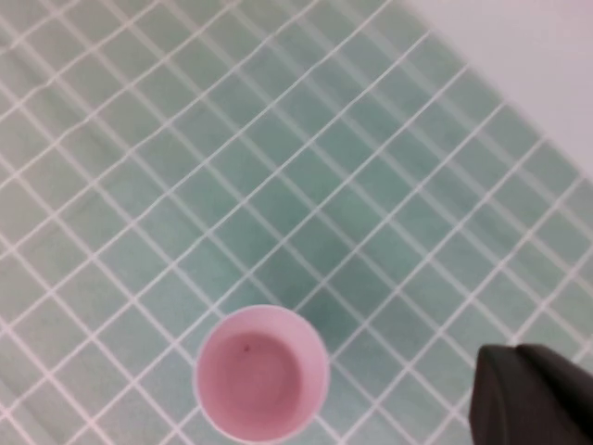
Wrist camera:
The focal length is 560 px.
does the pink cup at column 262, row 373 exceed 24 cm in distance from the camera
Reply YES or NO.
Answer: YES
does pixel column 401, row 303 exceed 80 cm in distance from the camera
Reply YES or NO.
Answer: NO
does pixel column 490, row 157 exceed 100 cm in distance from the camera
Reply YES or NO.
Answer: NO
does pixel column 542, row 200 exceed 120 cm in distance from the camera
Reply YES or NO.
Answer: NO
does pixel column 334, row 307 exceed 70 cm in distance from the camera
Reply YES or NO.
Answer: NO
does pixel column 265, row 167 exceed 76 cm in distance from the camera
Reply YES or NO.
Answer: NO
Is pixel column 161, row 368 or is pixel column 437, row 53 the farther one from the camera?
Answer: pixel column 437, row 53
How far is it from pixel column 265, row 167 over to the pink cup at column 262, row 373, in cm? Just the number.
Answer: 18.5
